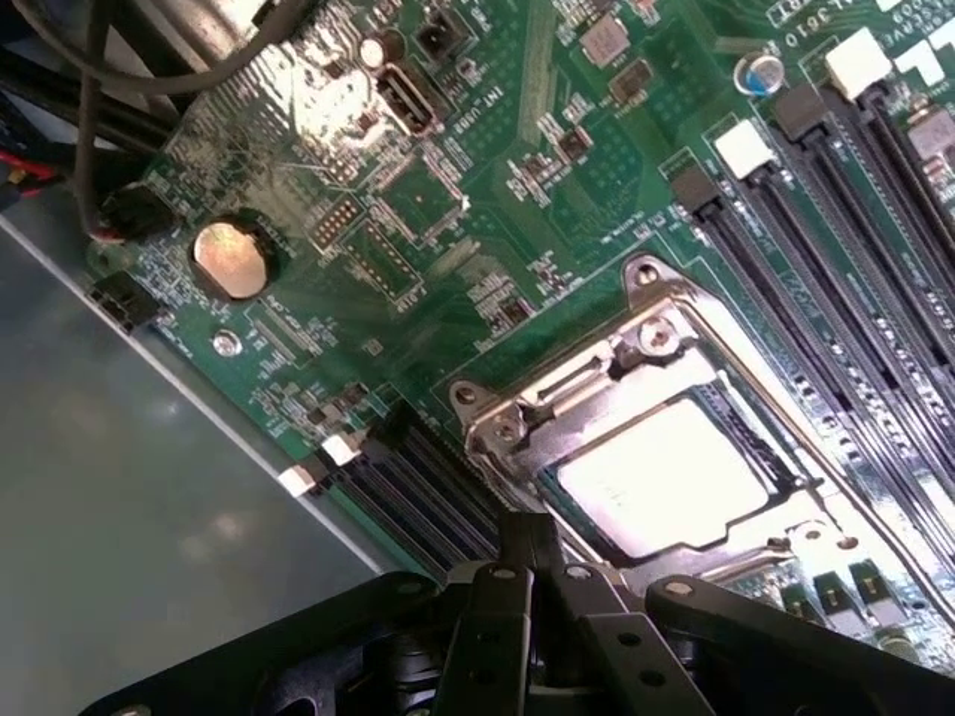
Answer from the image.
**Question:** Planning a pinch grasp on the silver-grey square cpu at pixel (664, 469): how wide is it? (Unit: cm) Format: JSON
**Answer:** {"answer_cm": 4.2}

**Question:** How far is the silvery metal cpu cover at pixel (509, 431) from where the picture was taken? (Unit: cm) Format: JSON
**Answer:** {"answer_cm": 15.5}

